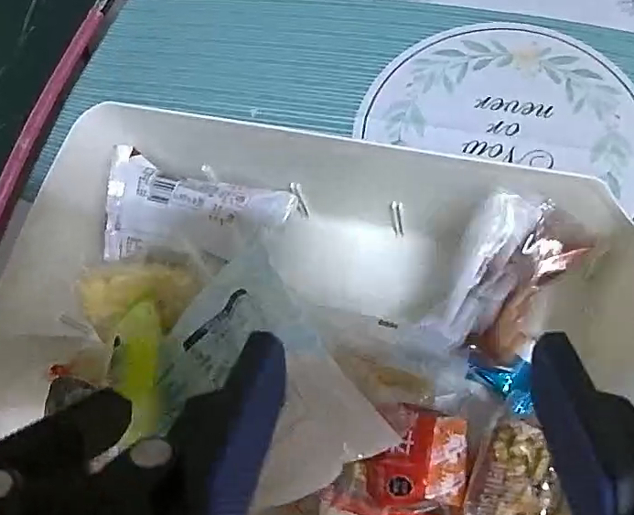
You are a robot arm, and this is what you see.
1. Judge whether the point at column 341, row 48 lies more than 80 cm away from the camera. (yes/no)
No.
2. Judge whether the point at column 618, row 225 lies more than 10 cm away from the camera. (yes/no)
Yes.
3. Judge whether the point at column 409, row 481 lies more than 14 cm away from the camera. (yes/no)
Yes.
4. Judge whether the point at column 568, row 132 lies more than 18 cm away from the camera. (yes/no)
Yes.
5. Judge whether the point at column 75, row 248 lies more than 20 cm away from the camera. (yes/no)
Yes.
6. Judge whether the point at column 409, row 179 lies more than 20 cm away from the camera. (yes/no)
Yes.
